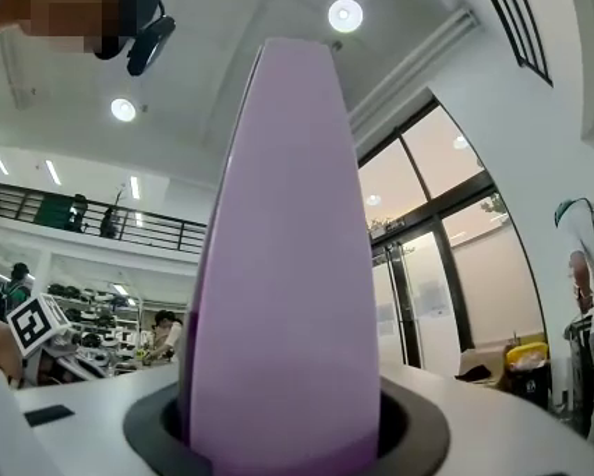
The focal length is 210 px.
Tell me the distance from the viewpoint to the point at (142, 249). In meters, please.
The point at (142, 249) is at a depth of 3.52 m.
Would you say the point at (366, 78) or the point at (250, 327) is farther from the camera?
Out of the point at (366, 78) and the point at (250, 327), the one further from the camera is the point at (366, 78).
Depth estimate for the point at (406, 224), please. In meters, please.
The scene depth at the point at (406, 224) is 3.13 m.
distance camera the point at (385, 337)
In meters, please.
The range from the camera to the point at (385, 337) is 3.03 m.
